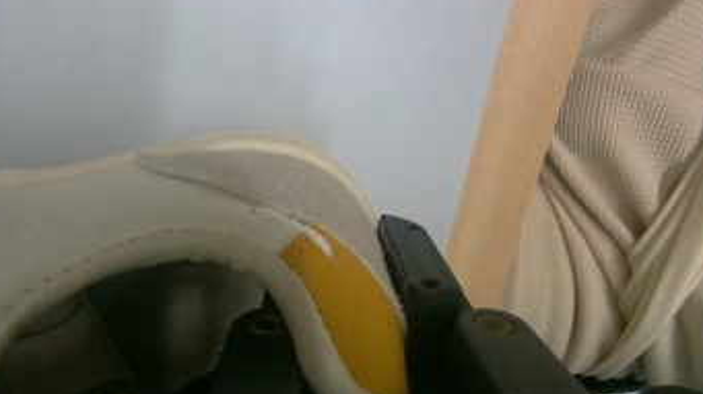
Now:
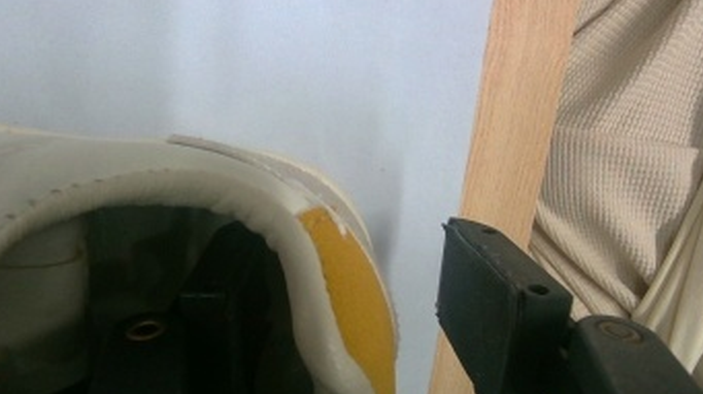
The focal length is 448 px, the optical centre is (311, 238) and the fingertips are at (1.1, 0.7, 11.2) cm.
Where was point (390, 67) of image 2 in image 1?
out of view
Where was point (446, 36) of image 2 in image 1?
out of view
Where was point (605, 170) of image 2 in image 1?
[622, 107]
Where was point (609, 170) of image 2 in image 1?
[626, 108]
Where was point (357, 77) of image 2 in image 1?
out of view
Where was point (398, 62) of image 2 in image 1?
out of view
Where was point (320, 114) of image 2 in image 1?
out of view
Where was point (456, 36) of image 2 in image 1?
out of view
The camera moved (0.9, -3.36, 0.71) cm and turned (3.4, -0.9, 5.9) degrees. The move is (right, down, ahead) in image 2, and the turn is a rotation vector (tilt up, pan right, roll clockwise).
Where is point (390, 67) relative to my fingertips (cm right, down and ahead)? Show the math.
Match in image 1: out of view, so can't triangulate
Depth by eye ≈ 12.7 cm
Right of the camera = (x - centre x) · depth / focal length = (390 - 311) · 12.7 / 448 = 2.2 cm
Down from the camera = (y - centre y) · depth / focal length = (67 - 238) · 12.7 / 448 = -4.8 cm
Offset = (right, down, depth) - fingertips = (2.2, -4.8, 12.7) - (1.1, 0.7, 11.2) = (1.1, -5.5, 1.5) cm
Is that point where the fingertips would close? no
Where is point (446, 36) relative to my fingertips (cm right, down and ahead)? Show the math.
Match in image 1: out of view, so can't triangulate
Depth by eye ≈ 12.9 cm
Right of the camera = (x - centre x) · depth / focal length = (446 - 311) · 12.9 / 448 = 3.9 cm
Down from the camera = (y - centre y) · depth / focal length = (36 - 238) · 12.9 / 448 = -5.8 cm
Offset = (right, down, depth) - fingertips = (3.9, -5.8, 12.9) - (1.1, 0.7, 11.2) = (2.8, -6.5, 1.7) cm
Is that point where the fingertips would close? no
